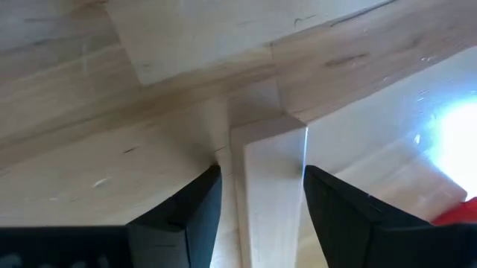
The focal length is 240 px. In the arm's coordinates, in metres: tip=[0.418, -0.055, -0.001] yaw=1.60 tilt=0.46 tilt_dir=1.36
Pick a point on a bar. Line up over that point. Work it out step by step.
Bar: at (272, 185)
Where the gripper would land: (265, 176)
Offset right in the picture ~ -0.001 m
Offset up in the picture ~ 0.000 m
Picture right, in the arm's axes = (cos(yaw), sin(yaw)) = (cos(1.60), sin(1.60)) = (-0.029, 1.000)
Picture up, in the arm's axes = (-sin(yaw), cos(yaw)) = (-1.000, -0.029)
Move = offset right * picture right + offset up * picture up = -0.001 * (-0.029, 1.000) + 0.000 * (-1.000, -0.029) = (0.000, -0.001) m
New position = tip + move = (0.418, -0.055) + (0.000, -0.001) = (0.418, -0.056) m
Length of the move = sqrt(0.000**2 + (-0.001)**2) = 0.001 m
Lined up already (within 0.02 m)? 0.001 < 0.02, so yes
